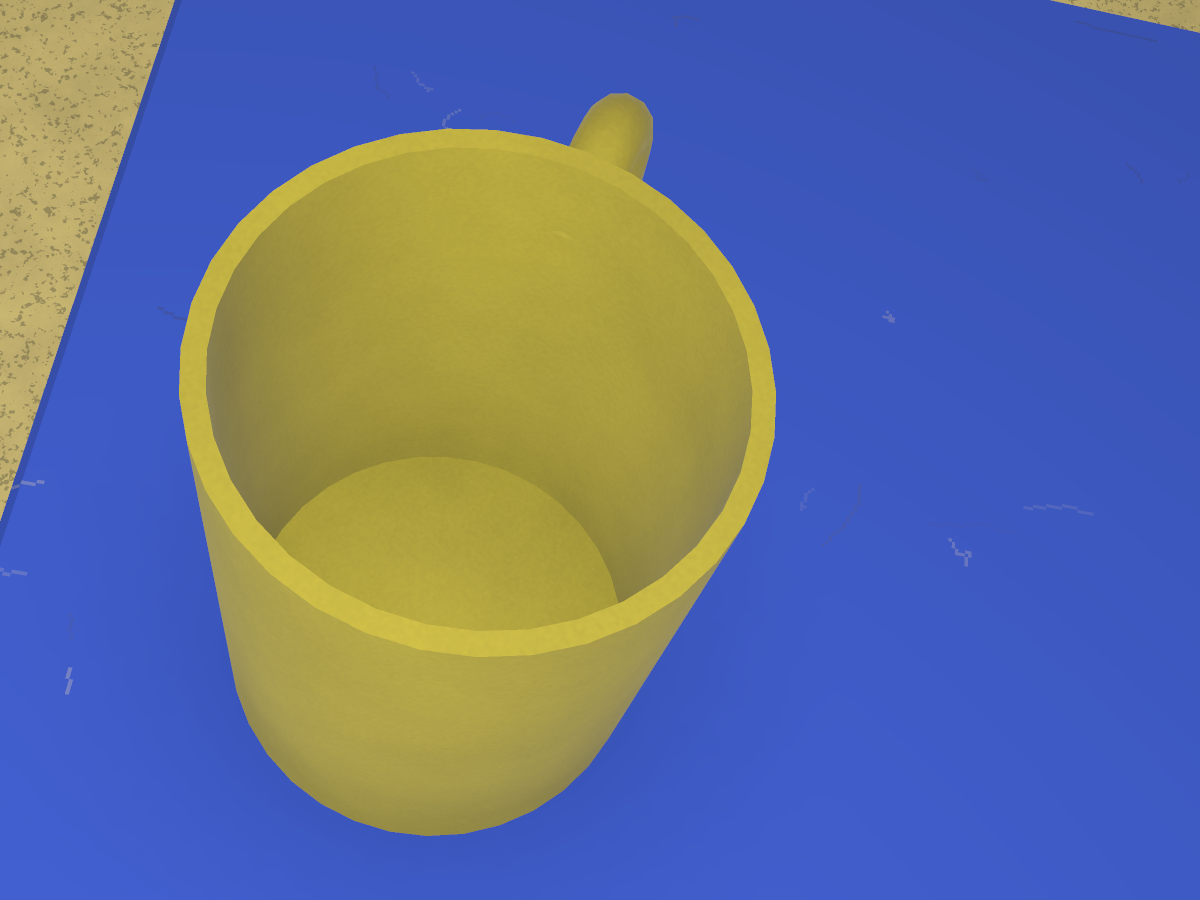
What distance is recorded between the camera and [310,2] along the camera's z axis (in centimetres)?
32.3

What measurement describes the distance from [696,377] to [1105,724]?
12.5 cm

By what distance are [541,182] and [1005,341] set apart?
0.485 feet

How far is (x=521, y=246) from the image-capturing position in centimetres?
21.3

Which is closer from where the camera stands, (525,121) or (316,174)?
(316,174)

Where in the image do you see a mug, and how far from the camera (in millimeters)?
(466, 459), 278 millimeters

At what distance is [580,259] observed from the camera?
212 millimetres

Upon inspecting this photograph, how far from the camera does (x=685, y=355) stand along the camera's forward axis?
0.681 ft

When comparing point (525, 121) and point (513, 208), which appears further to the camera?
point (525, 121)

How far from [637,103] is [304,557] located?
3.95 inches

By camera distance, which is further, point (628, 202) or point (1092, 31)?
point (1092, 31)

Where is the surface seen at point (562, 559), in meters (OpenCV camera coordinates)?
(-0.007, 0.020, 0.272)

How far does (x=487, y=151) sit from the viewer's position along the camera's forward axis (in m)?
0.19

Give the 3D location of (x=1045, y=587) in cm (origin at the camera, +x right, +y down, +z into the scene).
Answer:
(8.6, 2.7, 29.0)

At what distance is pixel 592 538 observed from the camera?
274mm

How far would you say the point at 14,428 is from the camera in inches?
42.77

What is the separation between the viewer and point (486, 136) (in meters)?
0.20

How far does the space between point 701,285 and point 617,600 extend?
91 mm
